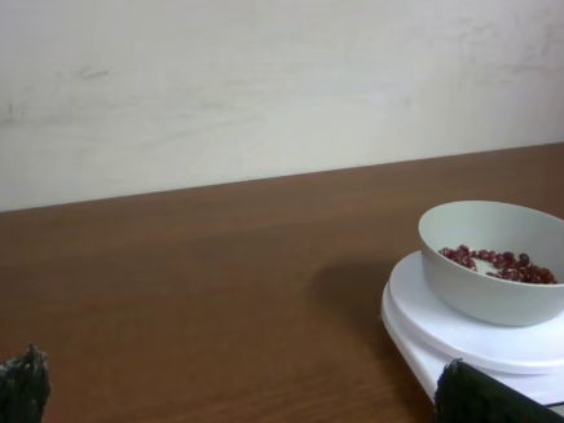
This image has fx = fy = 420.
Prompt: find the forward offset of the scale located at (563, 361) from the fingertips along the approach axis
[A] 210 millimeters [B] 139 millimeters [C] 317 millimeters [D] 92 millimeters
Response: B

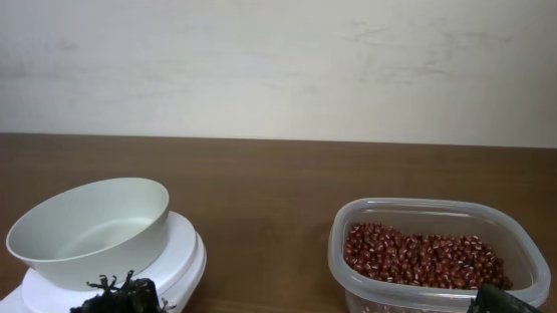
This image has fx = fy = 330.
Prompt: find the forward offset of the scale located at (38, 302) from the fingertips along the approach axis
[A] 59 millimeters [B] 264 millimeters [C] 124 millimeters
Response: C

